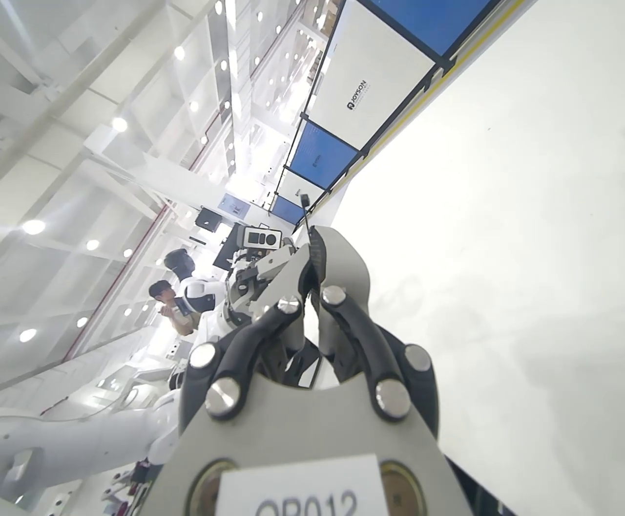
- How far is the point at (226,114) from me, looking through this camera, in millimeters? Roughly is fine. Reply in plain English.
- Relative to the camera, the point at (226,114) sits at a depth of 4694 millimeters.
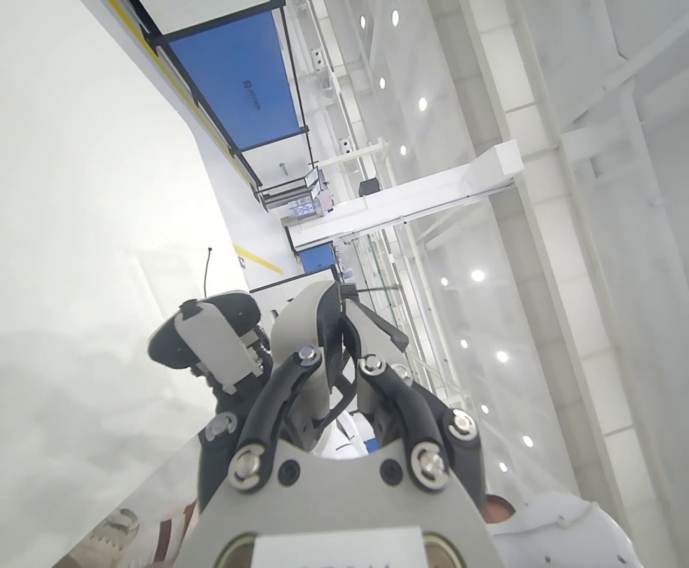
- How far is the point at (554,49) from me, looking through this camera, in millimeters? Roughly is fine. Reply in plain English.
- Relative to the camera, the point at (554,49) sits at a depth of 2513 millimeters.
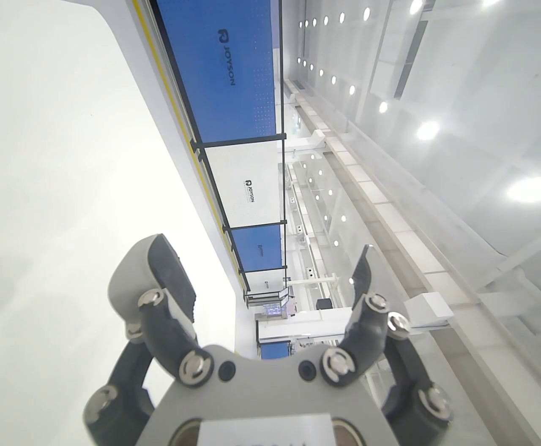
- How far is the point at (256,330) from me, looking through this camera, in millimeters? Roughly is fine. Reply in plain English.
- Relative to the camera, the point at (256,330) sits at a depth of 3338 millimeters.
